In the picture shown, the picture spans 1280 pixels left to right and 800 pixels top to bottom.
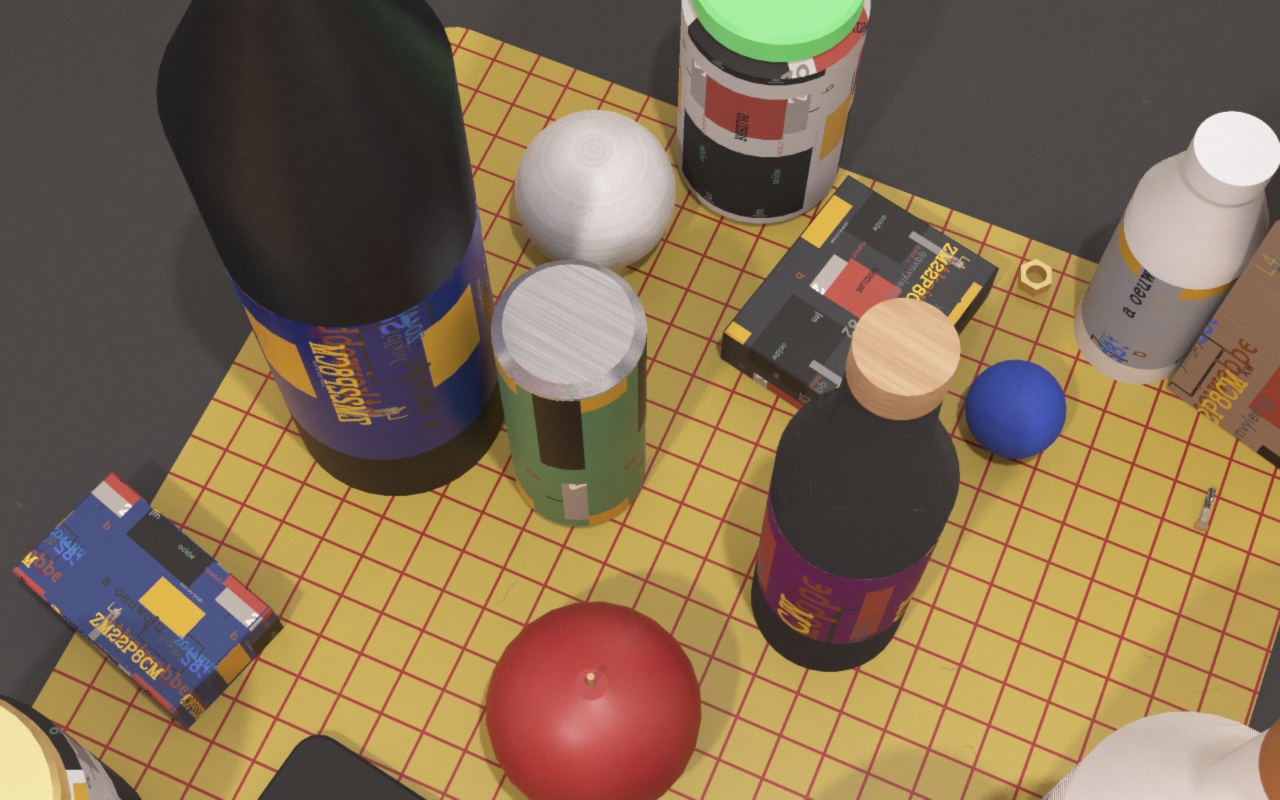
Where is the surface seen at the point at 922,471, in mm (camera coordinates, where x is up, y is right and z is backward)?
(-22, 86, -549)

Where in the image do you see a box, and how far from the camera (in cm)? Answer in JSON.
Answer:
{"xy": [842, 285], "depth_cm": 73.6}

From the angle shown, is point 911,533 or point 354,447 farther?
point 354,447

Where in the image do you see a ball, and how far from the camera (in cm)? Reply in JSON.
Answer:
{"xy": [1015, 409], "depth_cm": 70.2}

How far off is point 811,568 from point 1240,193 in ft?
0.65

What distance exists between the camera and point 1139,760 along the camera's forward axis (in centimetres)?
47.4

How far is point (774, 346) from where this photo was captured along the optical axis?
2.378 ft

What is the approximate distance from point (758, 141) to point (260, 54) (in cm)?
27.2

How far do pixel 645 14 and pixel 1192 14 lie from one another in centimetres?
25.0

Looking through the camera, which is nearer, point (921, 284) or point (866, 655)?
point (866, 655)

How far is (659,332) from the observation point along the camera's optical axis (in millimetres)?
757

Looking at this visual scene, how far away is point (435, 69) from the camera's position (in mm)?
523

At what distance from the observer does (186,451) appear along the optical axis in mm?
736

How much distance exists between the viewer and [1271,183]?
789 mm

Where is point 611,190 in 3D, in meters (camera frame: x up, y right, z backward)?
(0.083, -0.011, -0.714)

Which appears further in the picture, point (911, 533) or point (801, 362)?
point (801, 362)

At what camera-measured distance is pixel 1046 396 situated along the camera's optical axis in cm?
70.4

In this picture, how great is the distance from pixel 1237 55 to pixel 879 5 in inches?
6.41

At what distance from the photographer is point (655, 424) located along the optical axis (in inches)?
29.15
